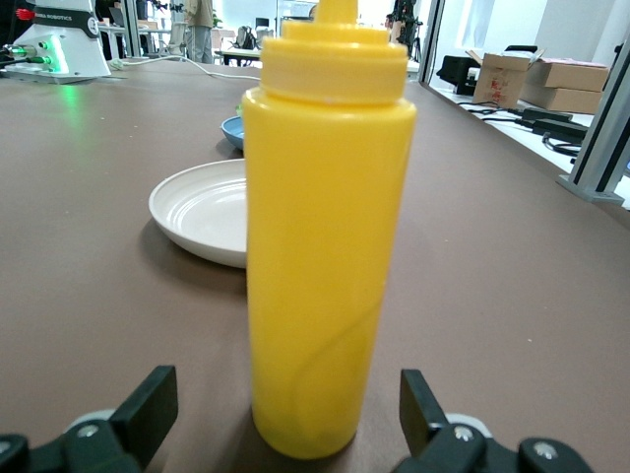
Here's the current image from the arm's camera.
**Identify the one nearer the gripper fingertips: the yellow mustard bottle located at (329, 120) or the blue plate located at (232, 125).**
The yellow mustard bottle.

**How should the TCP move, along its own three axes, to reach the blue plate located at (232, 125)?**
Left by 104 mm, up by 173 mm, forward by 390 mm.

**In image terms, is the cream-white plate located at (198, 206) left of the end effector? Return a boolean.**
True

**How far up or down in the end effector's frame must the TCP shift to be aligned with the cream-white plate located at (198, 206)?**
Up by 67 mm.

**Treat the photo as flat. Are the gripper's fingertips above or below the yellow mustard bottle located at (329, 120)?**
Below.

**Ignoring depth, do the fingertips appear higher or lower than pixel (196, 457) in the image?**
Higher.

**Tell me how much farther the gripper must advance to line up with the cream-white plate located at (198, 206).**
178 mm.

